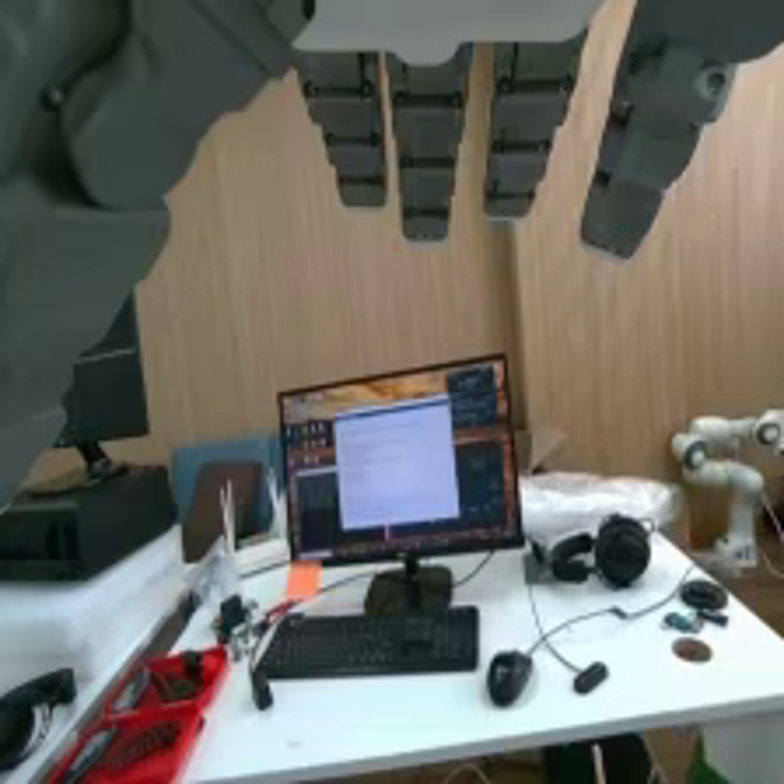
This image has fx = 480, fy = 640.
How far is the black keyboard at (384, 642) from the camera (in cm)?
96.2
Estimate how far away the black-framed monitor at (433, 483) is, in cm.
107.4
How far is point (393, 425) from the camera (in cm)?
106.5
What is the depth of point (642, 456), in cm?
242.9
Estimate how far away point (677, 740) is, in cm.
158.0
